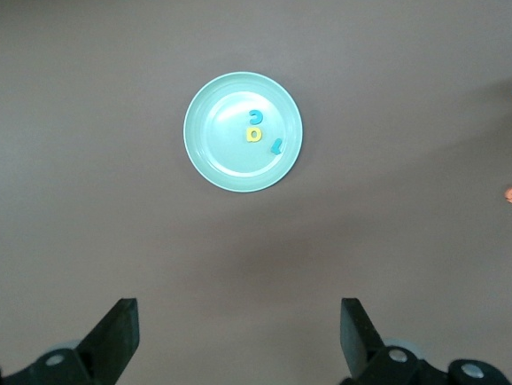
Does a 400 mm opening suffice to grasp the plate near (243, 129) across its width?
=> yep
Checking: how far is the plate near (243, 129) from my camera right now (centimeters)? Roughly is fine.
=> 58
